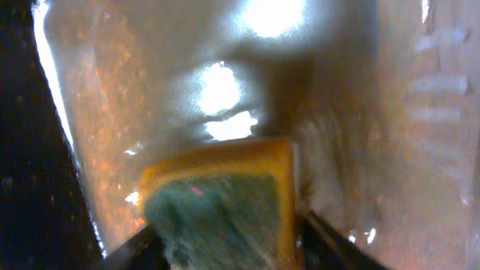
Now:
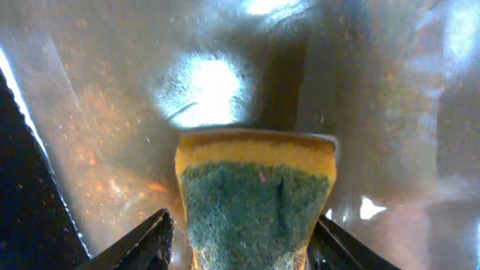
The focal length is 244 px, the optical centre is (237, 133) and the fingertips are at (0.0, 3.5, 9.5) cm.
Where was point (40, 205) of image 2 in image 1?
[69, 219]
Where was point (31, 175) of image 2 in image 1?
[64, 190]
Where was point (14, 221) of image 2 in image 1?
[42, 236]
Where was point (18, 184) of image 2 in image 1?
[51, 195]
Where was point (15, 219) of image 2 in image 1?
[43, 234]
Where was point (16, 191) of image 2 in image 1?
[49, 203]
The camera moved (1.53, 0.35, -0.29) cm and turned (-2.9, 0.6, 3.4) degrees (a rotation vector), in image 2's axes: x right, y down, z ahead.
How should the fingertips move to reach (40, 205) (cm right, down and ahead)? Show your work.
Same point in image 1: (69, 219)
Lens distortion: small
With the camera's turn undone = (69, 219) rotated by (2.9, -0.6, -3.4) degrees = (73, 216)
Parallax in x = 73 − 40 = 33 px
Pixels from centre = 73 − 237 = -164 px
Depth = (focal length × move right − pixels from centre × move ahead) ÷ parallax = (244 × 1.53 − (-164) × (-0.29)) ÷ 33 = (373.32 − 47.56) ÷ 33 = 325.76 ÷ 33 = 9.9 cm
Right of the camera = (x − centre x) × depth ÷ focal length = (40 − 237) × 9.9 ÷ 244 = -8.0 cm
Down from the camera = (y − centre y) × depth ÷ focal length = (205 − 133) × 9.9 ÷ 244 = 2.9 cm
From the fingertips = (right, down, depth) − fingertips = (-8.0, 2.9, 9.9) − (0.0, 3.5, 9.5) = (-8.0, -0.6, 0.4) cm
If I closed now, would that point be between the fingertips? no
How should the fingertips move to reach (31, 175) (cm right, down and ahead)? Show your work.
Same point in image 1: (64, 190)
Lens distortion: small
With the camera's turn undone = (64, 190) rotated by (2.9, -0.6, -3.4) degrees = (65, 188)
Parallax in x = 65 − 31 = 34 px
Pixels from centre = 65 − 237 = -172 px
Depth = (focal length × move right − pixels from centre × move ahead) ÷ parallax = (244 × 1.53 − (-172) × (-0.29)) ÷ 34 = (373.32 − 49.88) ÷ 34 = 323.44 ÷ 34 = 9.5 cm
Right of the camera ≈ -8.2 cm
Down from the camera ≈ 1.7 cm
From the fingertips = (right, down, depth) − fingertips = (-8.2, 1.7, 9.5) − (0.0, 3.5, 9.5) = (-8.2, -1.8, 0.0) cm
If I closed now, would that point be between the fingertips? no
